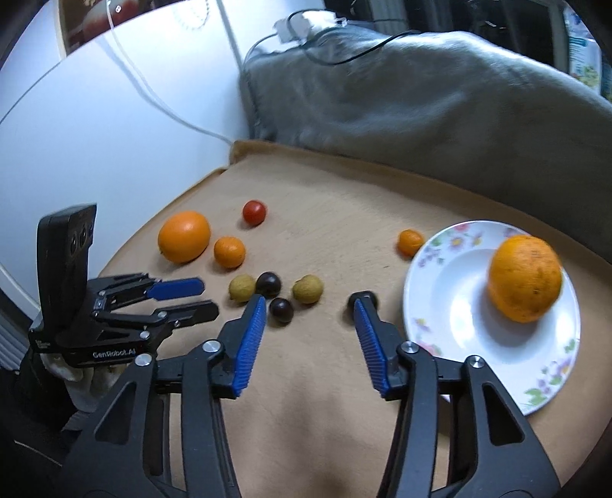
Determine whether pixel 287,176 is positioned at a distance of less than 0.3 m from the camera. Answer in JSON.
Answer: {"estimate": false}
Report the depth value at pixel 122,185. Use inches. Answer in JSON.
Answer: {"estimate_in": 12.0}
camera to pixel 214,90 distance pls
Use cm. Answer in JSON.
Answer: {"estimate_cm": 35.3}
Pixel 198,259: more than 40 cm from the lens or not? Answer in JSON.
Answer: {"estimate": false}
